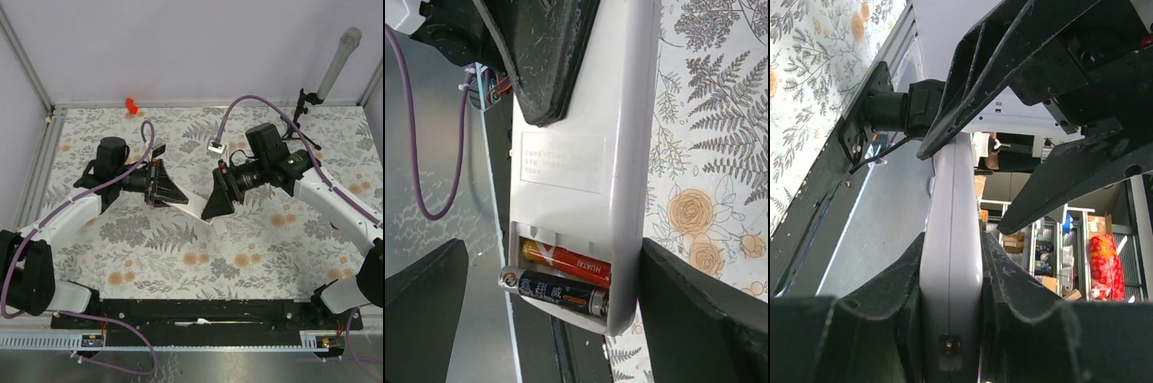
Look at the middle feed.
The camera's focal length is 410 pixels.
is the remote control at <591, 106> further away than 30 cm from cam
Answer yes or no.
no
In this picture, how far from the camera is pixel <706, 14>? Answer in centimeters. Tell me briefly.
Pixel <706, 14> appears at a camera distance of 36.7 cm.
Pixel <554, 141> is how far from the camera? Answer in centimeters. Tell me briefly.
Measured from the camera, pixel <554, 141> is 13.8 cm away.
Give me the range from the camera to pixel <491, 119>. Answer in centimeters. Tell me briefly.
Looking through the camera, pixel <491, 119> is about 53.4 cm away.
Is pixel <724, 173> in excess of 20 cm from the lens? Answer yes or no.
yes
